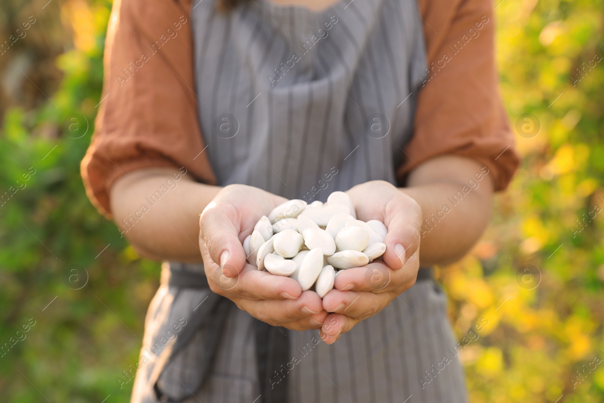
The pile of white beans: how long? No need to be exact.

Around 12 cm long.

